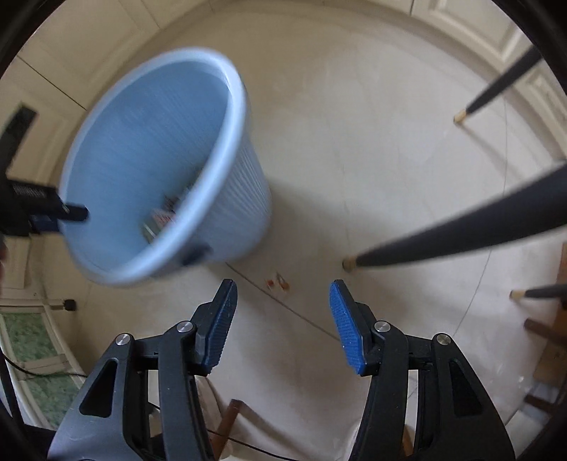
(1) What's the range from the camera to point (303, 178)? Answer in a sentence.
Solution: It's about 20.7 cm away.
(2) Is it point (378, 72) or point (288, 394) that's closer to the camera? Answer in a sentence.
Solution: Point (288, 394) is nearer.
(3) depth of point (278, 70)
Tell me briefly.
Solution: Close to 23.7 cm.
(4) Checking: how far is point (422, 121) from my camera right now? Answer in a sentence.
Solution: I'd estimate 20.4 cm.
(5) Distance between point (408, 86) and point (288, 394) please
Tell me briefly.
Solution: ~39.6 cm
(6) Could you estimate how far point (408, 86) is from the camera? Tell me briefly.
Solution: 21.4 cm or so.
